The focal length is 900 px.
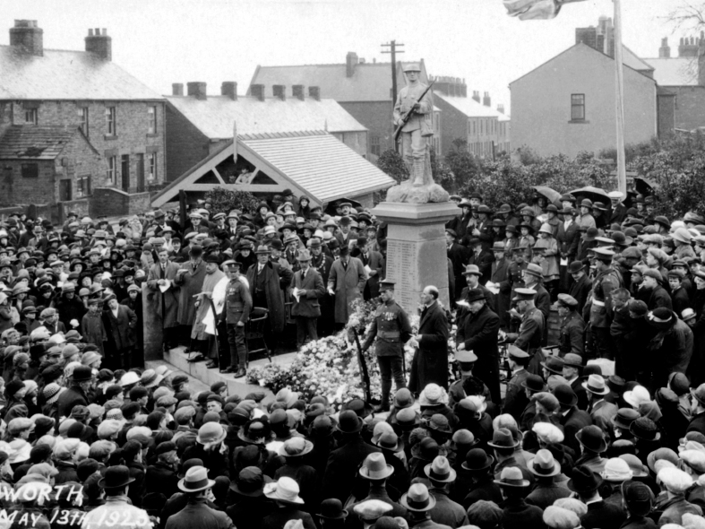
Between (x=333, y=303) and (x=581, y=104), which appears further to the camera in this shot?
(x=581, y=104)

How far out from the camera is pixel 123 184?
165 feet

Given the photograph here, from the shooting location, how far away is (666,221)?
1365 centimetres

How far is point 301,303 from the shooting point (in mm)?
14126

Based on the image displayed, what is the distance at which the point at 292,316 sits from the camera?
1467 centimetres

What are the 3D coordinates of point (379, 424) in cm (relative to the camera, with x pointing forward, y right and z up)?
(762, 23, -136)

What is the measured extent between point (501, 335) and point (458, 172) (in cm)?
3792

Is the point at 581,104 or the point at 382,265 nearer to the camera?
the point at 382,265

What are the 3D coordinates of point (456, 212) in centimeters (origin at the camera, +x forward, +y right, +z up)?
(1404, 163, 82)

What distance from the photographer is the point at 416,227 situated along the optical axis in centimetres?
1377

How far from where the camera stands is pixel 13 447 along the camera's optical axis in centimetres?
803

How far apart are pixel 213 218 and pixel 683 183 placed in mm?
10155

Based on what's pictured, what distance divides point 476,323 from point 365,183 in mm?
18835

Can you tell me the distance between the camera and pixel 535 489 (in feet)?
21.9

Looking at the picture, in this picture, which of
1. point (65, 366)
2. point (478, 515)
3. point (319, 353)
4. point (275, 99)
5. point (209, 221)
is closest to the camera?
point (478, 515)

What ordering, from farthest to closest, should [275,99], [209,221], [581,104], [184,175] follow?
[275,99], [581,104], [184,175], [209,221]

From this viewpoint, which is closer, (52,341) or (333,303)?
(52,341)

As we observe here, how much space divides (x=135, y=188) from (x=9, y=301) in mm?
38146

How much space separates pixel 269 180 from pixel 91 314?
42.0ft

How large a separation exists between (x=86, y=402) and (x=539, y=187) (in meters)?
10.8

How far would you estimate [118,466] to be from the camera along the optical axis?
6525 millimetres

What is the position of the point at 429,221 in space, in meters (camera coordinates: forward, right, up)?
(13.79, 1.19, 0.67)

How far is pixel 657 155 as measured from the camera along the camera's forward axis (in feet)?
70.2
